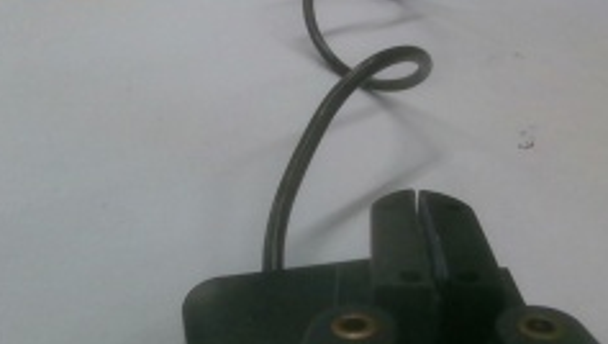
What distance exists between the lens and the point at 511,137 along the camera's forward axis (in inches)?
12.31

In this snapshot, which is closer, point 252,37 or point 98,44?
point 98,44

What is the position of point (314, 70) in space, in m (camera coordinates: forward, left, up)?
(0.351, -0.007, 0.063)

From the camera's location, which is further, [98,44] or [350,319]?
[98,44]

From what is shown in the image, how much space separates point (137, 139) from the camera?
27.4 centimetres

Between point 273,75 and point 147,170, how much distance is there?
0.114 meters

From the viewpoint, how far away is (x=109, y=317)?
192 mm

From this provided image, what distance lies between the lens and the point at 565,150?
0.309 metres

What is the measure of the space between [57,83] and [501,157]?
239mm

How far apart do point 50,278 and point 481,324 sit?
0.171 m

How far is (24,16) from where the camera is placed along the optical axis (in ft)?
1.197

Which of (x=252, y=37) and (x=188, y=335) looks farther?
(x=252, y=37)

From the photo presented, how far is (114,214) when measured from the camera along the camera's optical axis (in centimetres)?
23.2

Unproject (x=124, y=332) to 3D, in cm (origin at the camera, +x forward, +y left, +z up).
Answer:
(18.8, 5.9, -5.3)

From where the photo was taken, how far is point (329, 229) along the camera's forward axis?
0.775 ft

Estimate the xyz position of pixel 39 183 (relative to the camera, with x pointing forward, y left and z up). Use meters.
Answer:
(0.243, 0.109, -0.005)

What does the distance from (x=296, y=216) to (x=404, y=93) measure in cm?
13.7

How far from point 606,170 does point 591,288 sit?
10.1cm

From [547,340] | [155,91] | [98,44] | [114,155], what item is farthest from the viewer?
[98,44]

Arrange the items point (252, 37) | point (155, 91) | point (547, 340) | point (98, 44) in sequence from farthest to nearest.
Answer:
point (252, 37), point (98, 44), point (155, 91), point (547, 340)

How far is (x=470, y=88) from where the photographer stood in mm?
356

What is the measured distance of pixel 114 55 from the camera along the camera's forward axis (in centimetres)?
33.9

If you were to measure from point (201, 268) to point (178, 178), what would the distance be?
0.055m
